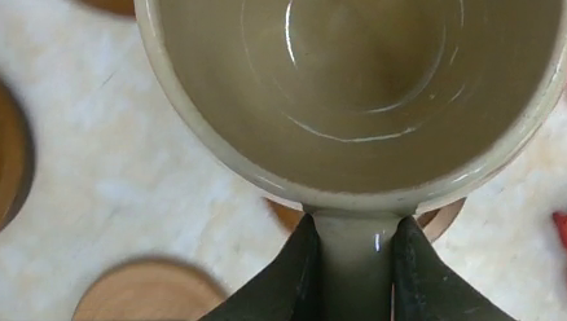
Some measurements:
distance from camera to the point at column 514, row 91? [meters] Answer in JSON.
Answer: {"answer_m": 0.108}
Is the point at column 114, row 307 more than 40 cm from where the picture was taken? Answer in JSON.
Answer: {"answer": false}
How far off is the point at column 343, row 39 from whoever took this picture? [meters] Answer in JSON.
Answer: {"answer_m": 0.150}
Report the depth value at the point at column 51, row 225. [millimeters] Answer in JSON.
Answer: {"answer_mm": 312}
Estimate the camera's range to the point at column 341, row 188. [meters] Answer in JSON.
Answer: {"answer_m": 0.111}
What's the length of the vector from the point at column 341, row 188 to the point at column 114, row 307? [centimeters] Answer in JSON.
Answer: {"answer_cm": 22.9}
